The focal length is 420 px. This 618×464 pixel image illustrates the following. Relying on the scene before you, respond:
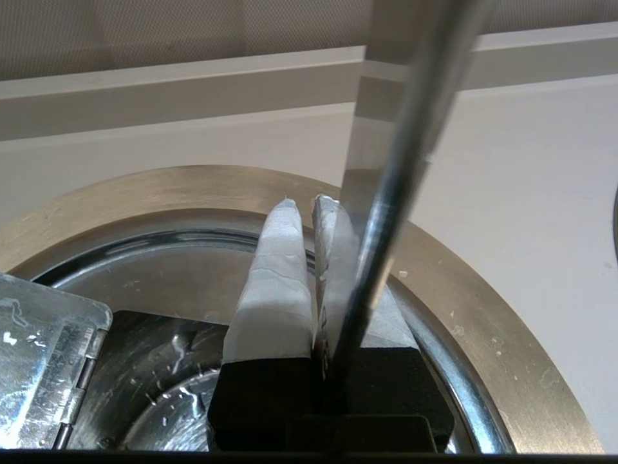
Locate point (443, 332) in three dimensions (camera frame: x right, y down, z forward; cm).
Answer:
(5.7, 4.3, 18.3)

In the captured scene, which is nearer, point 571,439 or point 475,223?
point 571,439

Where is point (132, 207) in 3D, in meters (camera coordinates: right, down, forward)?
(-0.086, -0.012, 0.196)

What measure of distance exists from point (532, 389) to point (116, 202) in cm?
20.0

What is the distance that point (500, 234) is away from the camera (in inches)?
10.14

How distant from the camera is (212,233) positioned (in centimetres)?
19.7

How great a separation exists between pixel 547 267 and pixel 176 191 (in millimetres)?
208

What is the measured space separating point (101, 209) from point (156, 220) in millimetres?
28

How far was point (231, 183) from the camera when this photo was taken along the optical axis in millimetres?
207

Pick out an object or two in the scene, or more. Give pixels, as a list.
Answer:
- thin hook-tipped rod (403, 129)

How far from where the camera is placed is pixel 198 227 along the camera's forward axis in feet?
0.64

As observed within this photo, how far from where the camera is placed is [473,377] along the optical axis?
0.17 metres

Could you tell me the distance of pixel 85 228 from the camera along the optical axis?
189 mm

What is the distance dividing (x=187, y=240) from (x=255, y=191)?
42 millimetres

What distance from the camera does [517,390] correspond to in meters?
0.17

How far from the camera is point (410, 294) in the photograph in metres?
0.19
